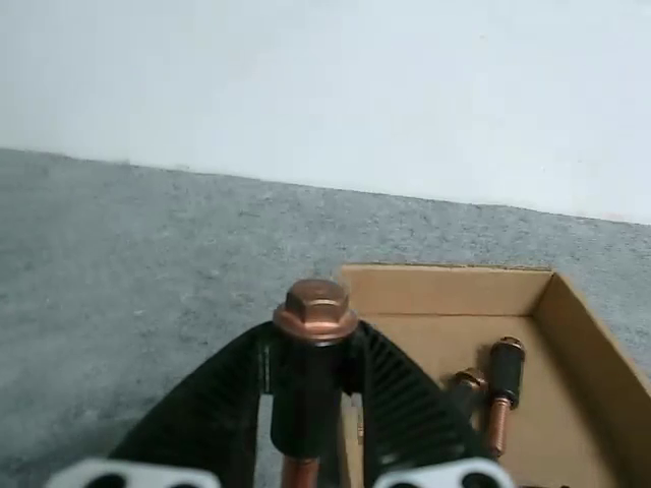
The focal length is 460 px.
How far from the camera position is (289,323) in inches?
4.38

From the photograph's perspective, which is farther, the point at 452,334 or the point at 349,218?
the point at 349,218

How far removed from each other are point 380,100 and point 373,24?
6.3 centimetres

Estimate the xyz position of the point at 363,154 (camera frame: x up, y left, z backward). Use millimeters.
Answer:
(89, -26, -452)

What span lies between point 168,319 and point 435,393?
23.8cm

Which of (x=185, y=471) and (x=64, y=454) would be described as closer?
(x=185, y=471)

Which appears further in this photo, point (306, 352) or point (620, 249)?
point (620, 249)

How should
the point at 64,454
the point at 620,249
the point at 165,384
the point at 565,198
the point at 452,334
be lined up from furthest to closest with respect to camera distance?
the point at 565,198 > the point at 620,249 > the point at 452,334 > the point at 165,384 > the point at 64,454

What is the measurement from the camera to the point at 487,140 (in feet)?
1.424

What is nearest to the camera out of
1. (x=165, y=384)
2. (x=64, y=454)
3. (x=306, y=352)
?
(x=306, y=352)

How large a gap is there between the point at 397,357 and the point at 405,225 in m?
0.321

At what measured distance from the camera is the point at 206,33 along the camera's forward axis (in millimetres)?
405

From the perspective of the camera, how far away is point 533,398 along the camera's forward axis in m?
0.264

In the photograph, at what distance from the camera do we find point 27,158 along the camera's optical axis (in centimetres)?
47.3

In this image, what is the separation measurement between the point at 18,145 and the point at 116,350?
1.110ft

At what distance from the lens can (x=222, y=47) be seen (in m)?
0.410

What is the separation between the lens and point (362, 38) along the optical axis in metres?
0.395

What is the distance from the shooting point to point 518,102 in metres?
0.412

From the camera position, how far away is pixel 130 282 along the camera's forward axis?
0.323 meters

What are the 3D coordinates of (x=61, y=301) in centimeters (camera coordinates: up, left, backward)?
(-3.7, 18.0, -30.1)

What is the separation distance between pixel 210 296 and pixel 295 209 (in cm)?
13.9

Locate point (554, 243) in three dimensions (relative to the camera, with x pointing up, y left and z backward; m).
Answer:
(0.001, -0.196, -0.416)

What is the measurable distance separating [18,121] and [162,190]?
177 mm
